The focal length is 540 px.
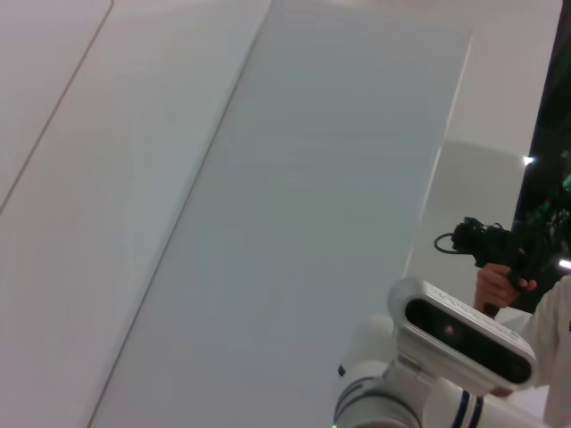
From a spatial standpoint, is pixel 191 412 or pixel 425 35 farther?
pixel 425 35

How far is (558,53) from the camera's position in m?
4.220

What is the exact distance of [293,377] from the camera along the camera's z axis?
2.747ft

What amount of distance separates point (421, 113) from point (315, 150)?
0.644 feet

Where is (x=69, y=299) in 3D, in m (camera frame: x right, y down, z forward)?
(-0.266, 0.105, 0.694)

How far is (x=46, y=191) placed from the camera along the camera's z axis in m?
0.591

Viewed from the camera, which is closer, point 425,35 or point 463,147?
point 425,35

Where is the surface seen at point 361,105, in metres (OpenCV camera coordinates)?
(0.147, -0.199, 0.974)

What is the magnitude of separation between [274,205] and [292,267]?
11.5 centimetres

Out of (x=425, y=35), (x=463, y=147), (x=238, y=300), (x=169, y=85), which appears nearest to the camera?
(x=169, y=85)

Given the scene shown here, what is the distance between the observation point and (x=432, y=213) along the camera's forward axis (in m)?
1.967

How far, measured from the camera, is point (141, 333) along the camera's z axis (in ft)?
2.906

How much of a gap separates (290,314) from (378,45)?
52.0 cm

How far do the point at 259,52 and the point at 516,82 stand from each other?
1.451 meters

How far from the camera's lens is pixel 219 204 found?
3.091 feet

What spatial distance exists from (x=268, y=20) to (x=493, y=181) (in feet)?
4.097

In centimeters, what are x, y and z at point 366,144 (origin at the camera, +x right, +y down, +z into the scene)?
(15.1, -12.5, 94.8)

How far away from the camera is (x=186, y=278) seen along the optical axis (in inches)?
35.69

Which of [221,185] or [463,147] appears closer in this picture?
[221,185]

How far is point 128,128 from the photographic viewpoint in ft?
2.334

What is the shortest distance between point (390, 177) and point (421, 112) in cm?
13.5

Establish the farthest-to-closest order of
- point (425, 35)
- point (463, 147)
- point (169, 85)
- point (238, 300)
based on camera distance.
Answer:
point (463, 147)
point (425, 35)
point (238, 300)
point (169, 85)

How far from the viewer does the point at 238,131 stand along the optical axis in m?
0.984
